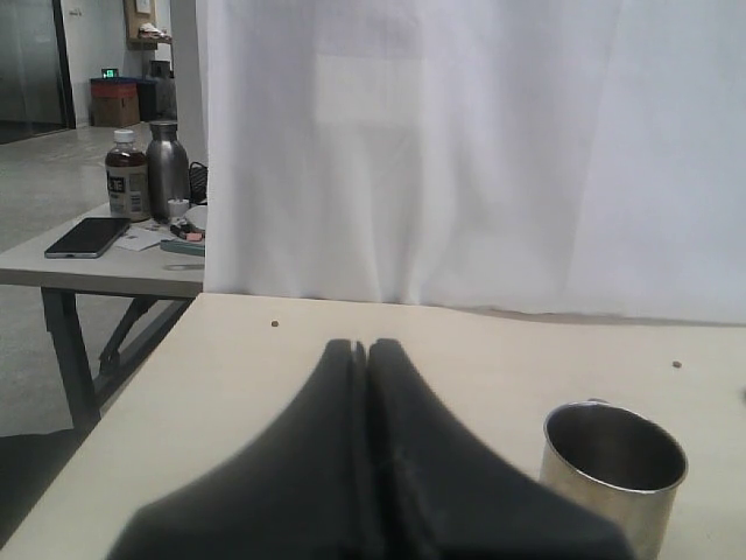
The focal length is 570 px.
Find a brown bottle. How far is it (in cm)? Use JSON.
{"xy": [125, 162], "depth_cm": 101.2}
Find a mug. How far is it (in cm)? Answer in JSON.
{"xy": [612, 461], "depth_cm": 39.6}
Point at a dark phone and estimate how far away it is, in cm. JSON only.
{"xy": [89, 239], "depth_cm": 91.7}
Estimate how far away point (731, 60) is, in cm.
60.2
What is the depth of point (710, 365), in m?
0.606
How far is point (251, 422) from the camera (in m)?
0.489
